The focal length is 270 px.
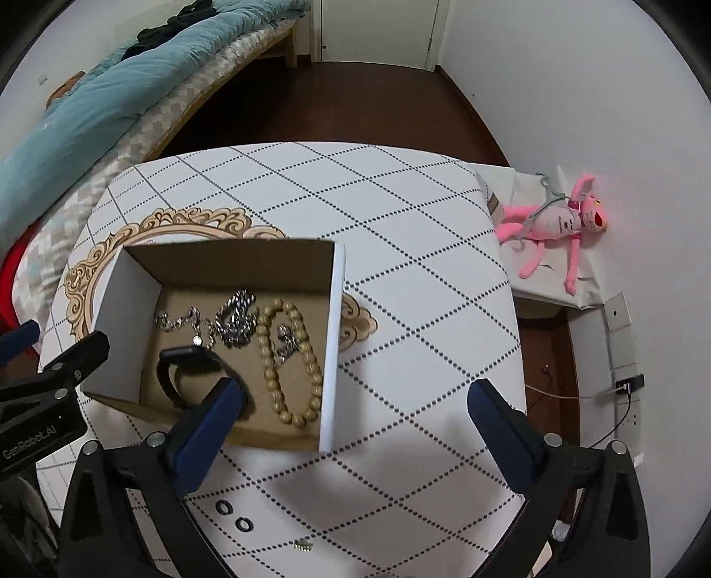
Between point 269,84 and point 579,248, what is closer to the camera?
point 579,248

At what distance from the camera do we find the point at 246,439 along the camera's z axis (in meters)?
0.139

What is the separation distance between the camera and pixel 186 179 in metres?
0.284

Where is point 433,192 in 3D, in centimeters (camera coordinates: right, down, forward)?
(9.1, -12.5, 28.6)

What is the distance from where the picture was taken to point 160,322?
0.207 m

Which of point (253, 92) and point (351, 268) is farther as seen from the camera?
point (253, 92)

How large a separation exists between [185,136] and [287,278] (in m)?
1.421

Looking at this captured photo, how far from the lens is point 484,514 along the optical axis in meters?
0.156

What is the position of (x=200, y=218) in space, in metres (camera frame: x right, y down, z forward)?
(-0.168, -0.092, 0.257)

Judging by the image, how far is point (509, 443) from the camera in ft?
0.226

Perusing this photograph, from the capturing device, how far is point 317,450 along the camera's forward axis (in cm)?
11.9

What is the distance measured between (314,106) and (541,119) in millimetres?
1058

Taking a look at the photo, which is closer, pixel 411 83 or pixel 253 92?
pixel 253 92

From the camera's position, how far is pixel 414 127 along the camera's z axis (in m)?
1.097

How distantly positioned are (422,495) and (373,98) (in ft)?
5.413

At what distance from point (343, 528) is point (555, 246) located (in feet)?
2.555

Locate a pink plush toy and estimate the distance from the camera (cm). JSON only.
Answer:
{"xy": [555, 226], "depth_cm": 54.0}

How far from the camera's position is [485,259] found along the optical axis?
25.2 centimetres
